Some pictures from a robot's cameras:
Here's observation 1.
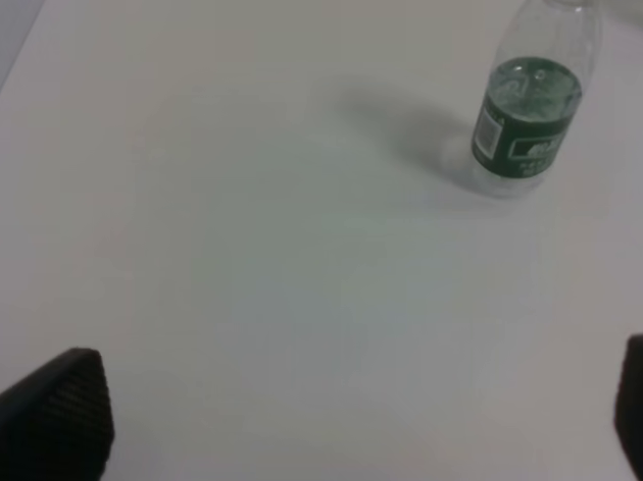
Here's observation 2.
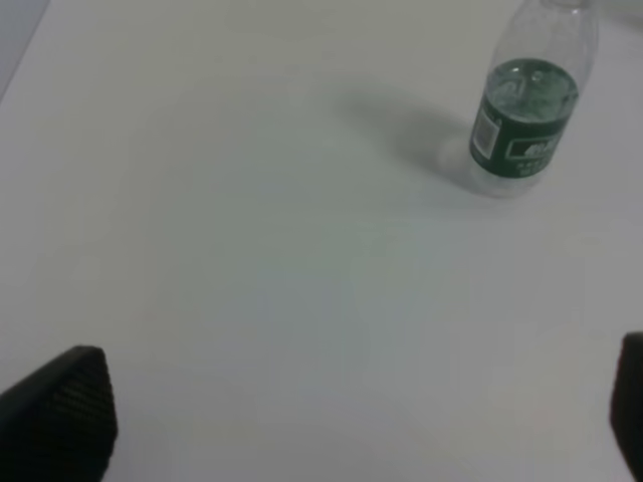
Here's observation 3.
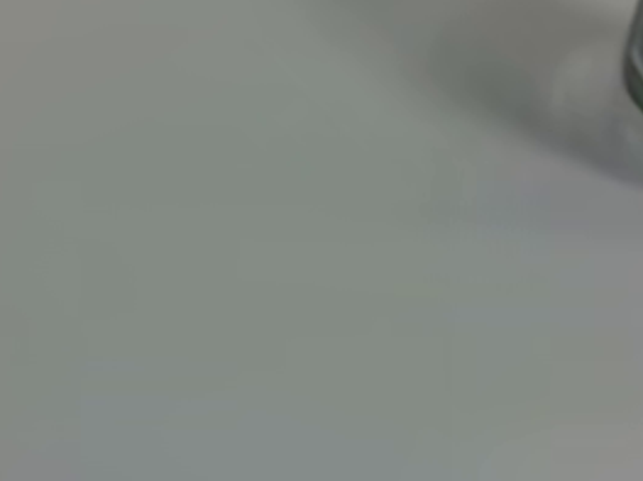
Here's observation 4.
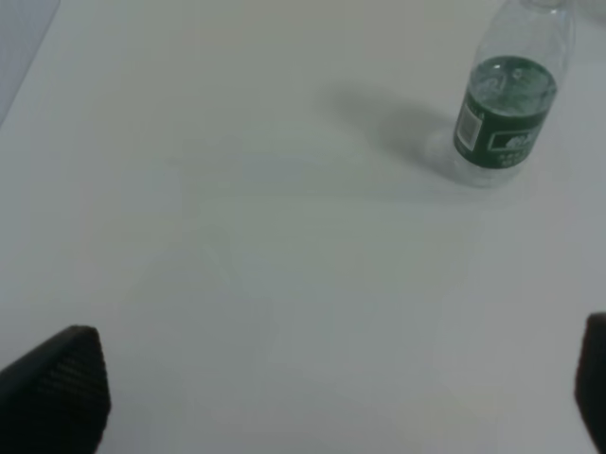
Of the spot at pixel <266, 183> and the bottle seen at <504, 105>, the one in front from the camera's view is the bottle seen at <504, 105>.
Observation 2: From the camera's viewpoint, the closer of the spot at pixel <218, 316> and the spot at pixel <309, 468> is the spot at pixel <309, 468>.
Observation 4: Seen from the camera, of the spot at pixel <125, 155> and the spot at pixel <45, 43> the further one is the spot at pixel <45, 43>.
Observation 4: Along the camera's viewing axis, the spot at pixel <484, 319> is 35.2 centimetres out.
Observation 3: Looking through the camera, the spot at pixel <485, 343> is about 39.1 centimetres away.
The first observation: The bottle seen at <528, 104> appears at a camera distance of 34.7 centimetres.
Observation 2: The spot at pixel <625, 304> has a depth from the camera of 36.7 centimetres.
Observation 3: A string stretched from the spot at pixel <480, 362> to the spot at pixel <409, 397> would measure 2.2 centimetres.
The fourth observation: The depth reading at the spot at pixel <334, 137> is 45.7 centimetres.
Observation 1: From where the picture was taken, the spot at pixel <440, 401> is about 33.0 centimetres away.
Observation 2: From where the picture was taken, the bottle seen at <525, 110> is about 34.9 centimetres away.
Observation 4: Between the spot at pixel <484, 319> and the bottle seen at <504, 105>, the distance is 13.0 centimetres.
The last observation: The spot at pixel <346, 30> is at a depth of 54.7 centimetres.
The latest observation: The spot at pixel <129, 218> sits 40.8 centimetres from the camera.
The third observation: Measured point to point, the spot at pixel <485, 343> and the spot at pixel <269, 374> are 5.7 centimetres apart.
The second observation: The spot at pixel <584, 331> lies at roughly 35.5 centimetres from the camera.
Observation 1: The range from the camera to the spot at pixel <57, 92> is 49.7 centimetres.
